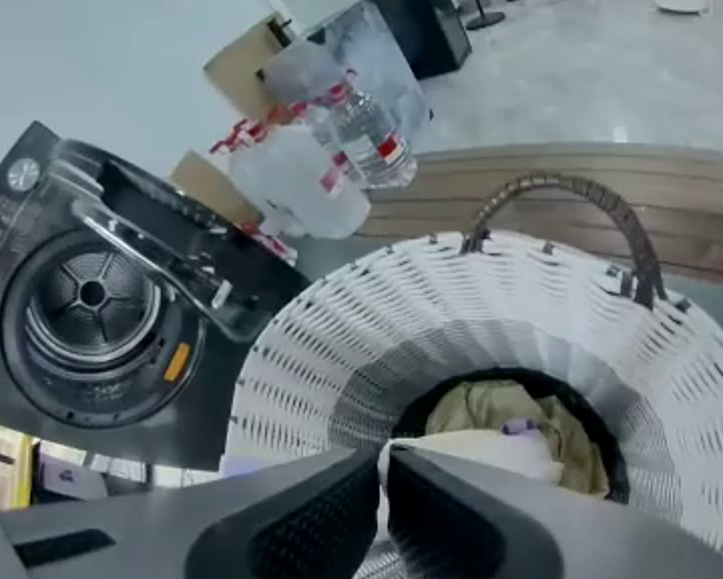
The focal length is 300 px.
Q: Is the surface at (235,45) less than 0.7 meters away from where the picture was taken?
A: No.
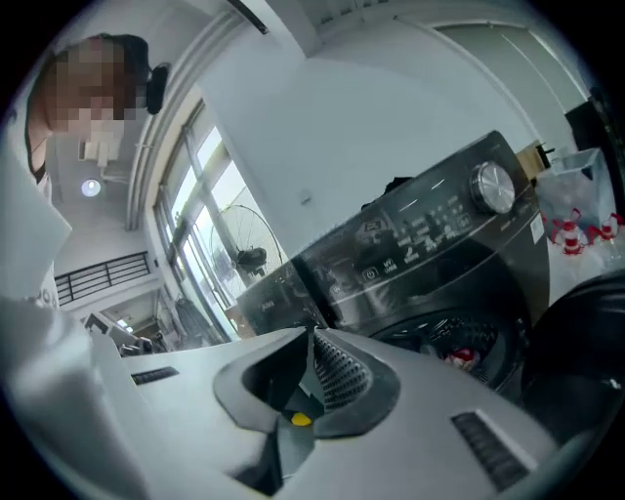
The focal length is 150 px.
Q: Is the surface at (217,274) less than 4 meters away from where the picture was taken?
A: Yes.
